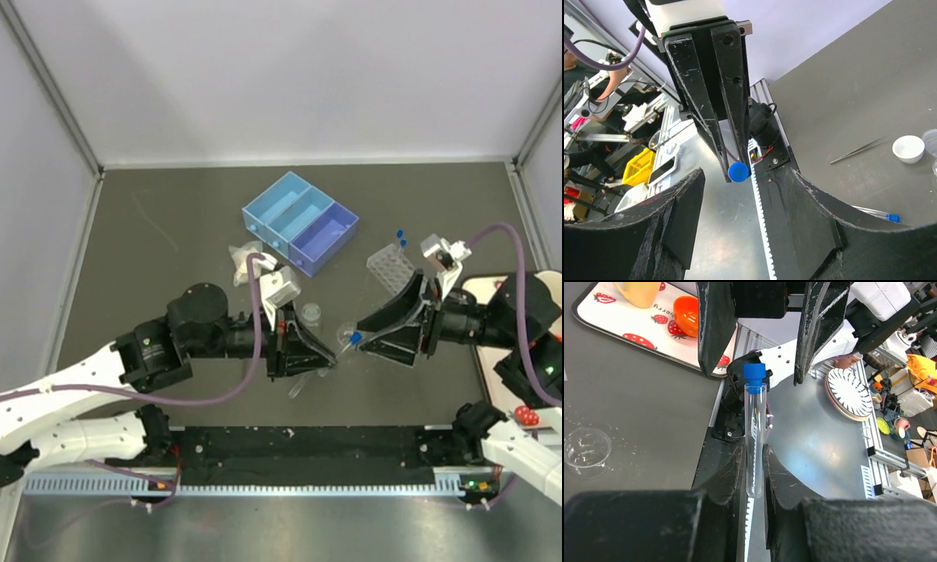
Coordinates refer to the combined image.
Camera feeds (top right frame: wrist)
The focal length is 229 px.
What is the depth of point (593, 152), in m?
2.814
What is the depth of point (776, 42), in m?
0.761
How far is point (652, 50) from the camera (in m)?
0.537
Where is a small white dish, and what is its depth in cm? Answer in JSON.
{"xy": [908, 148], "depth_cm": 39.6}
